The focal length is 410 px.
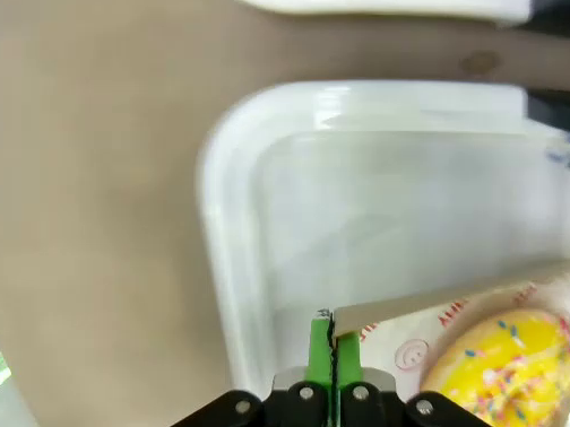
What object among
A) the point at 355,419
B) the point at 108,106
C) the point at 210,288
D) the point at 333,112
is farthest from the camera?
the point at 210,288

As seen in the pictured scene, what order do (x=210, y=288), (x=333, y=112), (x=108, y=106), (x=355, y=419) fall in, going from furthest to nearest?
(x=210, y=288) > (x=108, y=106) > (x=333, y=112) > (x=355, y=419)

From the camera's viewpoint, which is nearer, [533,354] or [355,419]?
[355,419]

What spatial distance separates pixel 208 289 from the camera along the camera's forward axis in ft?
0.70

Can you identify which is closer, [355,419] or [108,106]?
[355,419]

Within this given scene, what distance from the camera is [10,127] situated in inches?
7.80

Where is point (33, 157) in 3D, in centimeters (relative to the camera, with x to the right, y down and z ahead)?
(-14.4, -3.3, 20.2)

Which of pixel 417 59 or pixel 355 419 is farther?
pixel 417 59

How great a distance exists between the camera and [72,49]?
0.18m

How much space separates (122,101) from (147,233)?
0.227ft

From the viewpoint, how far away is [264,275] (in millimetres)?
185

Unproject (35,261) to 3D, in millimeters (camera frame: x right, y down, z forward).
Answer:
(-160, 29, 228)

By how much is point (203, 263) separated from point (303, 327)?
6.1 centimetres

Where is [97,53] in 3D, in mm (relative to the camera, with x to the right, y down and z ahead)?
(-92, -79, 177)

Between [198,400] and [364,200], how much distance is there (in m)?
0.17

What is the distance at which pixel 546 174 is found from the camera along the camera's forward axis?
159 millimetres

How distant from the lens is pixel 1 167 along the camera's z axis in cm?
20.9

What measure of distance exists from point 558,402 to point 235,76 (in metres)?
0.23

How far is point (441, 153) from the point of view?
0.16 m

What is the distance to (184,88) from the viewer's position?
178 millimetres

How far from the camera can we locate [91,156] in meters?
0.20

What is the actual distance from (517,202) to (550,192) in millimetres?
18

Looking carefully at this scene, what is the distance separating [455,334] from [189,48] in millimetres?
169
